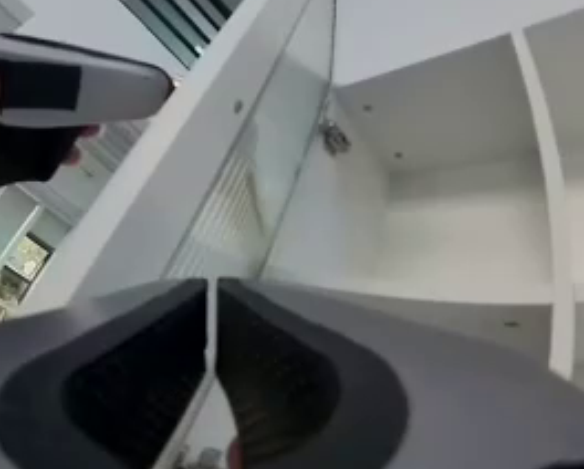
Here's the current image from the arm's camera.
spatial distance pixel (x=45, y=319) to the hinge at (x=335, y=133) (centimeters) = 45.2
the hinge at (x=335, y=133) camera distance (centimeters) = 47.3
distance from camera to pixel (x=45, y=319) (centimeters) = 7.1
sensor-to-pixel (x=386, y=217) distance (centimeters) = 63.1
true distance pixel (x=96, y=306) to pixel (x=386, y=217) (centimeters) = 59.2
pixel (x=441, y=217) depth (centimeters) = 57.0
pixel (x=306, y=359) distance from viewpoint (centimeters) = 7.9
